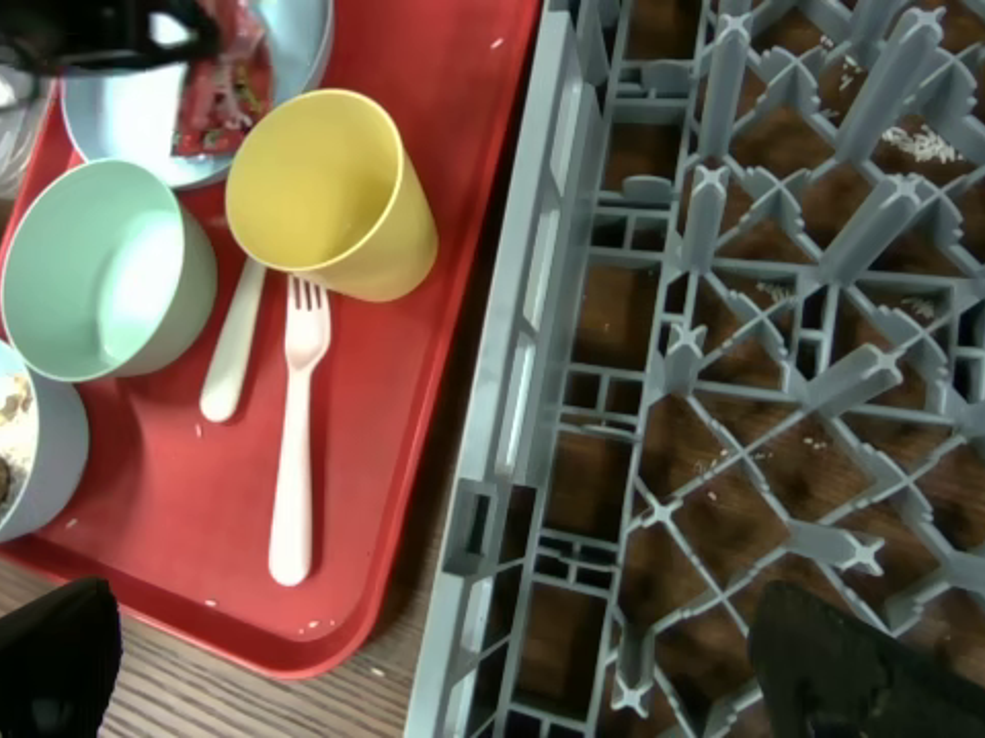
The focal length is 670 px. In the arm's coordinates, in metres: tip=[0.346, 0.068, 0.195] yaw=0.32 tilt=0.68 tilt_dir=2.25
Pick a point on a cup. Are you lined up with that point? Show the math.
Cup: at (329, 216)
Going straight down, the gripper lands at: (565, 539)
Offset right in the picture ~ -0.104 m
Offset up in the picture ~ 0.148 m
Picture right, in the arm's axes = (cos(yaw), sin(yaw)) = (cos(0.32), sin(0.32)) = (0.949, 0.315)
Picture up, in the arm's axes = (-sin(yaw), cos(yaw)) = (-0.315, 0.949)
Move = offset right * picture right + offset up * picture up = -0.104 * (0.949, 0.315) + 0.148 * (-0.315, 0.949) = (-0.145, 0.108) m
New position = tip + move = (0.346, 0.068) + (-0.145, 0.108) = (0.201, 0.176) m
Distance to move = sqrt((-0.145)**2 + 0.108**2) = 0.181 m
Lined up (within 0.02 m)? 0.181 >= 0.02, so no
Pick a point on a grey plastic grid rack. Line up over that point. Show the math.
Grey plastic grid rack: at (557, 214)
Going straight down, the gripper lands at: (565, 539)
Offset right in the picture ~ 0.006 m
Offset up in the picture ~ 0.120 m
Picture right, in the arm's axes = (cos(yaw), sin(yaw)) = (cos(0.32), sin(0.32)) = (0.949, 0.315)
Picture up, in the arm's axes = (-sin(yaw), cos(yaw)) = (-0.315, 0.949)
Move = offset right * picture right + offset up * picture up = 0.006 * (0.949, 0.315) + 0.120 * (-0.315, 0.949) = (-0.032, 0.116) m
New position = tip + move = (0.346, 0.068) + (-0.032, 0.116) = (0.314, 0.184) m
Distance to move = sqrt((-0.032)**2 + 0.116**2) = 0.120 m
Already lined up (within 0.02 m)? 0.120 >= 0.02, so no
